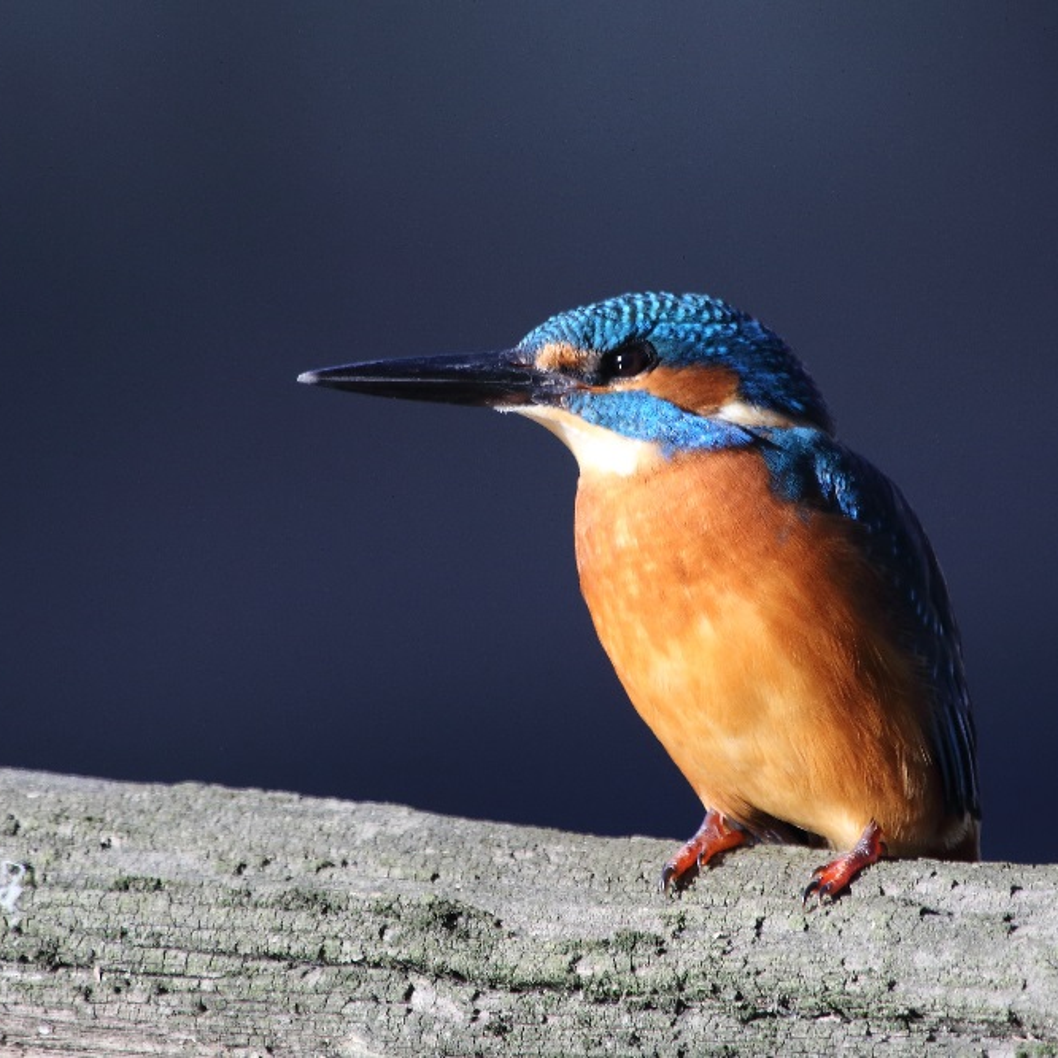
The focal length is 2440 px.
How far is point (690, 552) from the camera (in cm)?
35.6
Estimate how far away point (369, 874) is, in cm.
31.4
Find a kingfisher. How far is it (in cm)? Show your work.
Pixel: (742, 580)
Edge pixels: (561, 313), (933, 857)
Span in the image = sqrt((933 - 561)**2 + (857 - 313)**2) = 659 px
True span ~ 9.8 cm
Distance from the camera = focal length * true span / span in the image = 2440 * 9.8 / 659 = 36.3 cm
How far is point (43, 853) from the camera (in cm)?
31.7
